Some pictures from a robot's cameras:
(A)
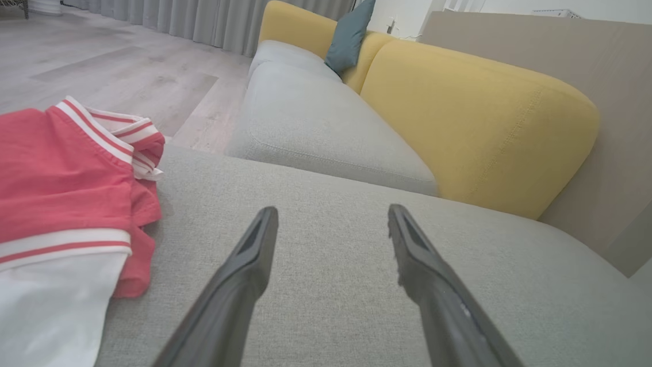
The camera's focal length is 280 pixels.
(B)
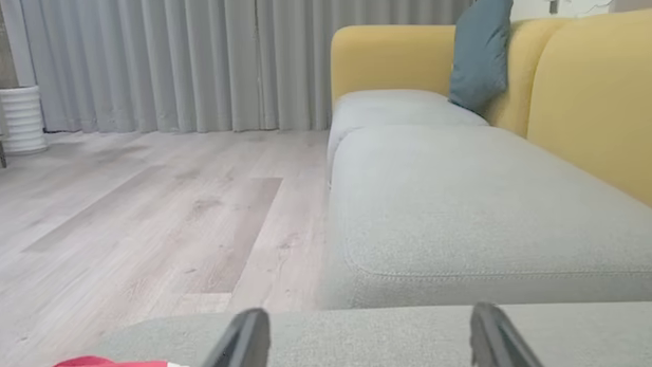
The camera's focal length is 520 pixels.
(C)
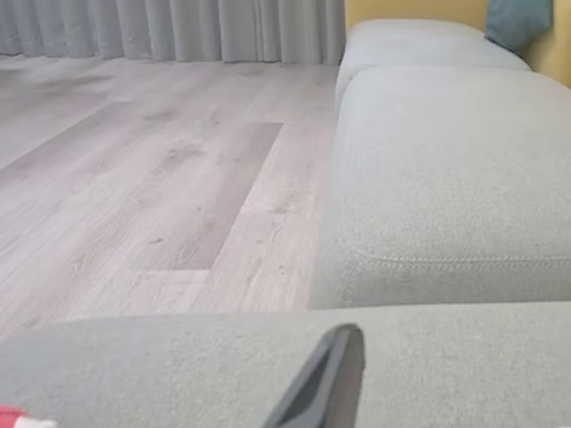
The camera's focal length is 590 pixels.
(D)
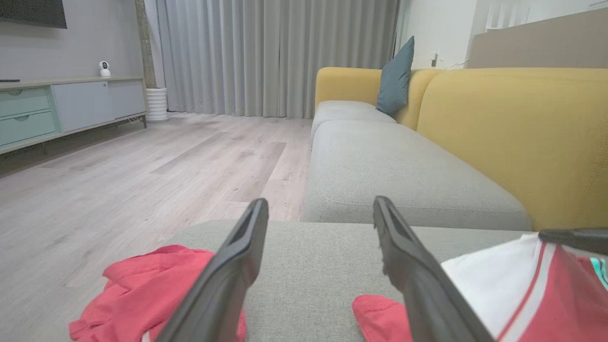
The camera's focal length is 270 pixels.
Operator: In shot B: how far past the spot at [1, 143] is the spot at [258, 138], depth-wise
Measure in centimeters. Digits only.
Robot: 64.5
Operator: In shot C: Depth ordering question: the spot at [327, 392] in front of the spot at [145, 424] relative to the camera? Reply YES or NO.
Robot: YES
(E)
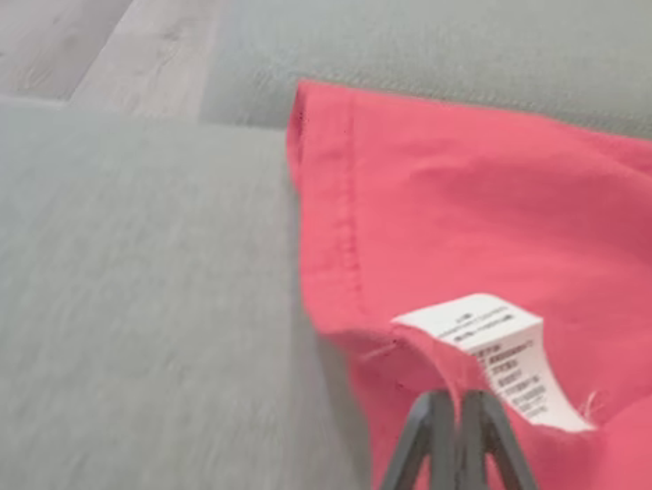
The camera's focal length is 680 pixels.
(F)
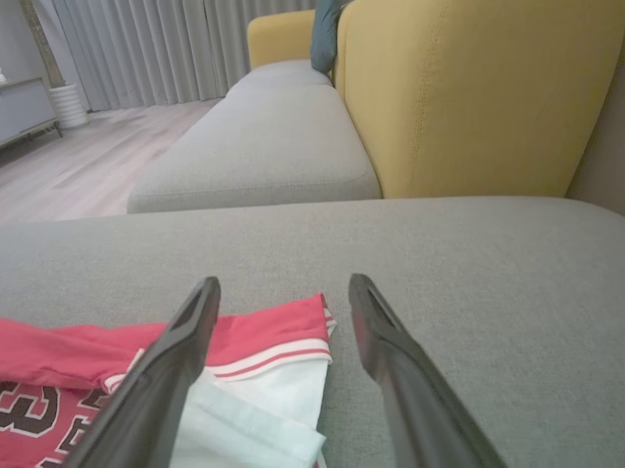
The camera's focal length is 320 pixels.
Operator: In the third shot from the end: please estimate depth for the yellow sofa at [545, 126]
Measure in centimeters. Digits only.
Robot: 66.0
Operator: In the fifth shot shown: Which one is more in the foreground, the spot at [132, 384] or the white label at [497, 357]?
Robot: white label at [497, 357]
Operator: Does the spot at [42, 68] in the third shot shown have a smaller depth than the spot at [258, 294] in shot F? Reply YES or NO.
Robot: NO
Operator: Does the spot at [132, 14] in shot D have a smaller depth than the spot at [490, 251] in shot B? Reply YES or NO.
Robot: NO
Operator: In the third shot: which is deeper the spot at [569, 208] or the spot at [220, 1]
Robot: spot at [220, 1]
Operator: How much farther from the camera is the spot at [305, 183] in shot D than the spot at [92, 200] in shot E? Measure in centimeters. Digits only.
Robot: 135.9
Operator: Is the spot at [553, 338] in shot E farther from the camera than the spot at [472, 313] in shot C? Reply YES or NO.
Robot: NO
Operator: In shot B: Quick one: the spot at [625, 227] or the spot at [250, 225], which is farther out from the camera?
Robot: spot at [250, 225]
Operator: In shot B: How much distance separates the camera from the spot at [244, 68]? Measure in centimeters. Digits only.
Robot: 387.7
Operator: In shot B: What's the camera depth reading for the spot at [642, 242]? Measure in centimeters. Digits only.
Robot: 68.4
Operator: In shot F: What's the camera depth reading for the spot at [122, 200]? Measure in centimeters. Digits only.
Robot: 146.3
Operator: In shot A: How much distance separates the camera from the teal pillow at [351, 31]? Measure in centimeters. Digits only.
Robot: 182.6
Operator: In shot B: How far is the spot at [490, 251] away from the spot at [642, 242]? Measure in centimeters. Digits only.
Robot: 22.2
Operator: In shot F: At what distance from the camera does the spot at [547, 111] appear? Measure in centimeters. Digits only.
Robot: 53.4
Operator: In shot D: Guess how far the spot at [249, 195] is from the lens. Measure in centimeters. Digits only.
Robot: 144.0
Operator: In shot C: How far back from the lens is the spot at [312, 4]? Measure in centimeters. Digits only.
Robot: 370.2
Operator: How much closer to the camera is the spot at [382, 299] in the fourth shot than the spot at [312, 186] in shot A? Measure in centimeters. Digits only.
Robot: 17.4
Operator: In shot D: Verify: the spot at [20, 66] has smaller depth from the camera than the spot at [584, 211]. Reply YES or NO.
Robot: NO
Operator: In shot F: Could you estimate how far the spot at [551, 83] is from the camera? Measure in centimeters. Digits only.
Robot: 51.3
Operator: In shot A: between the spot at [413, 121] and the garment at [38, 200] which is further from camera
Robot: spot at [413, 121]
